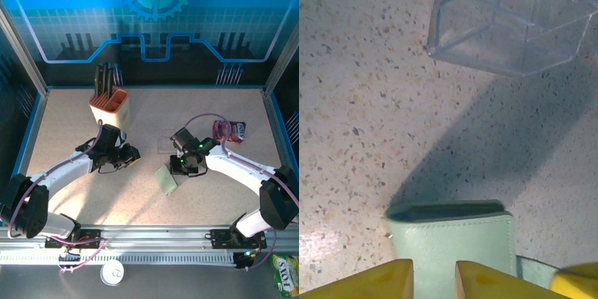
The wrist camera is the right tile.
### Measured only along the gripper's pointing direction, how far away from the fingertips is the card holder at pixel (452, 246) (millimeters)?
83mm

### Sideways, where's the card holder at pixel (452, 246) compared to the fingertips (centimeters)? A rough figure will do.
1cm right

